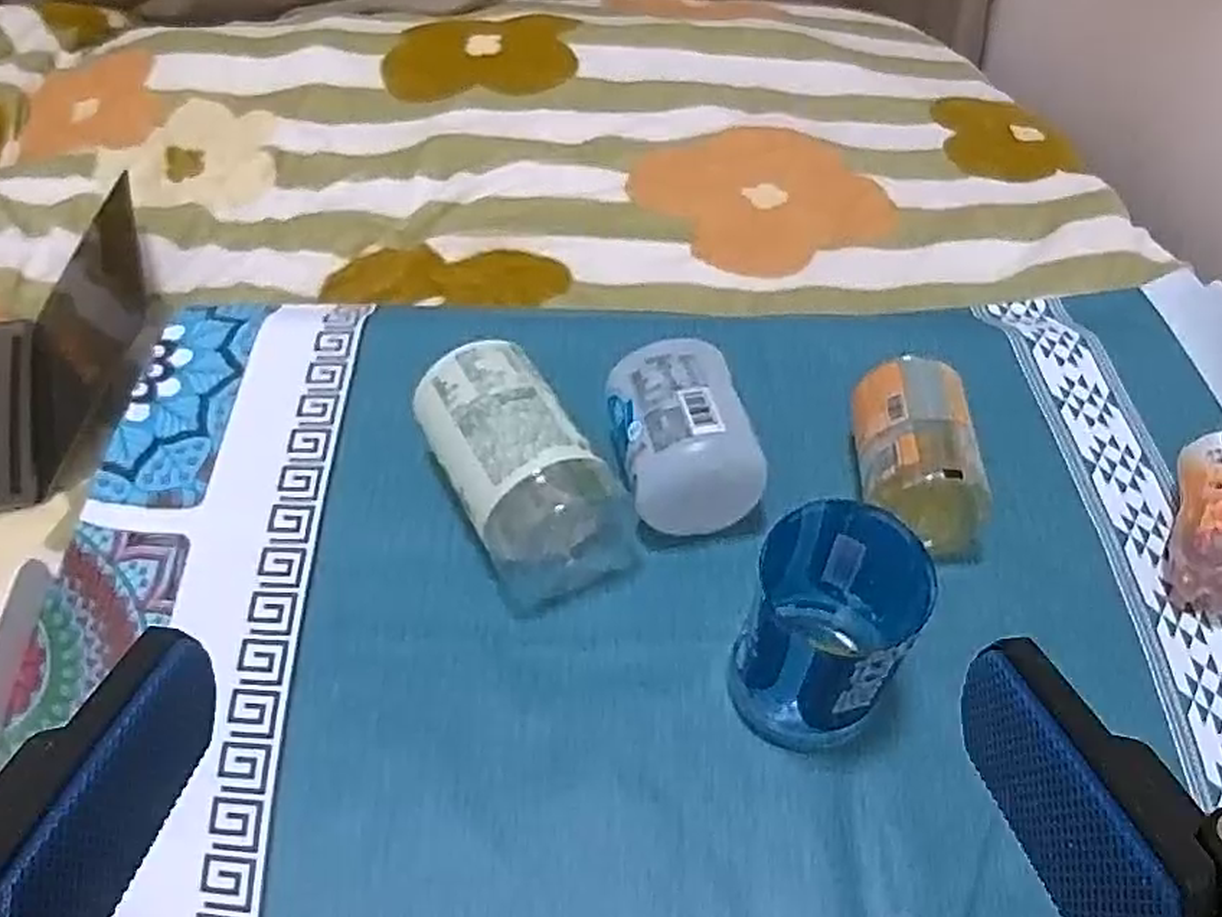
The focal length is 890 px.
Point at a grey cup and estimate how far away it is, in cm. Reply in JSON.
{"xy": [683, 440], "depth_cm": 37.2}
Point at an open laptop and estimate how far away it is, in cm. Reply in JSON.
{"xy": [10, 397], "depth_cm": 72.3}
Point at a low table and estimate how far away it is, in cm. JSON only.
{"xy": [543, 887], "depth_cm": 28.9}
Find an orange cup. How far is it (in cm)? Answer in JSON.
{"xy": [918, 454], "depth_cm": 37.0}
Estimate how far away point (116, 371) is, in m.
0.756
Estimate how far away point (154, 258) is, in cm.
85.0
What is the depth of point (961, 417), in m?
0.390
